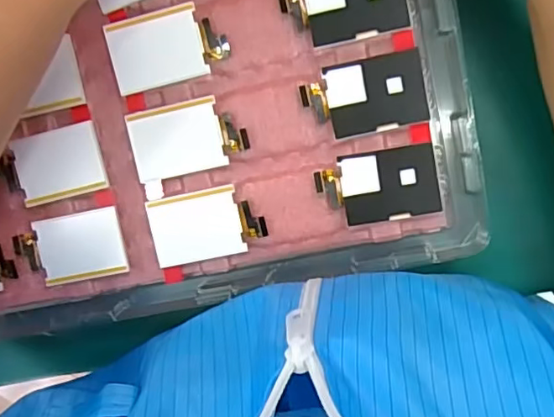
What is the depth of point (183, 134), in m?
0.28
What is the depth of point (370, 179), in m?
0.27
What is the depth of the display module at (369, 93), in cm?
26.6
